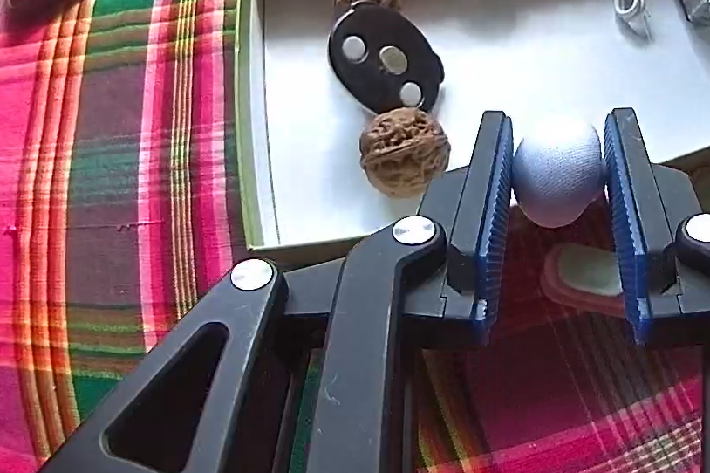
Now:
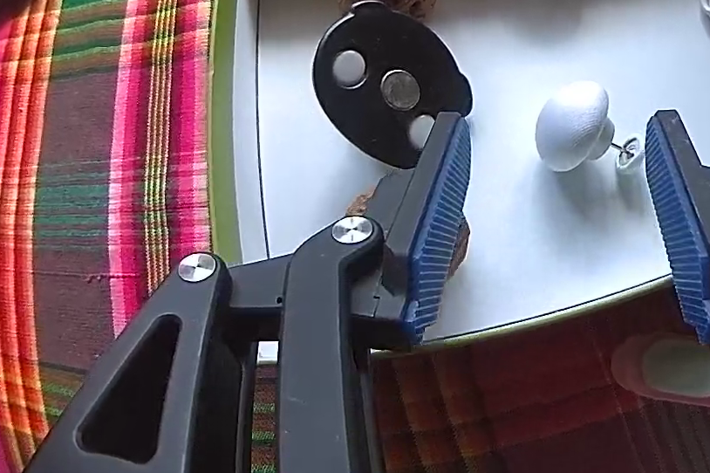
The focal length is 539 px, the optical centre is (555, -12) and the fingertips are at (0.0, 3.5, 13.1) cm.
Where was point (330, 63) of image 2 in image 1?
[340, 44]
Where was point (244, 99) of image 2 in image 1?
[256, 81]
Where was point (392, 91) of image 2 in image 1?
[387, 60]
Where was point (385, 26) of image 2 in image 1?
[379, 18]
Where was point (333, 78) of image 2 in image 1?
[343, 55]
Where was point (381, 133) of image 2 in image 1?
[378, 93]
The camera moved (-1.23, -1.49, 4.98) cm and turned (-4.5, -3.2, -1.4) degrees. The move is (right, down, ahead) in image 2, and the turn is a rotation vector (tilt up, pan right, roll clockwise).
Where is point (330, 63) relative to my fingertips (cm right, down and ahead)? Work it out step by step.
Same point in image 1: (340, 44)
Lens distortion: large, but it mostly cancels out here
Without the rotation = (340, 44) rotated by (4.5, 3.2, 1.4) degrees = (374, -4)
Disparity in y = -4 - 63 = -67 px
Pixels from centre = -4 - (-12) = 8 px
Depth = (focal length × move down - pixels from centre × move ahead) / disparity = (539 × (-1.49) - 8 × 4.98) / (-67) = (-803.11 - 39.84) / (-67) = -842.95 / (-67) = 12.6 cm
Right of the camera ≈ -5.6 cm
Down from the camera ≈ 1.9 cm
Offset = (right, down, depth) - fingertips = (-5.6, 1.9, 12.6) - (0.0, 3.5, 13.1) = (-5.6, -1.6, -0.5) cm
Between the fingers? no
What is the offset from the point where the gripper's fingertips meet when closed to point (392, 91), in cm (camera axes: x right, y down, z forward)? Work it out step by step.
Same point in image 1: (387, 60)
Lens distortion: small
Without the rotation = (387, 60) rotated by (4.5, 3.2, 1.4) degrees = (419, 13)
Disparity in y = 13 - 91 = -78 px
Pixels from centre = 13 - (-12) = 25 px
Depth = (focal length × move down - pixels from centre × move ahead) / disparity = (539 × (-1.49) - 25 × 4.98) / (-78) = (-803.11 - 124.5) / (-78) = -927.61 / (-78) = 11.9 cm
Right of the camera ≈ -3.7 cm
Down from the camera ≈ 2.4 cm
Offset = (right, down, depth) - fingertips = (-3.7, 2.4, 11.9) - (0.0, 3.5, 13.1) = (-3.7, -1.1, -1.2) cm
Between the fingers? maybe
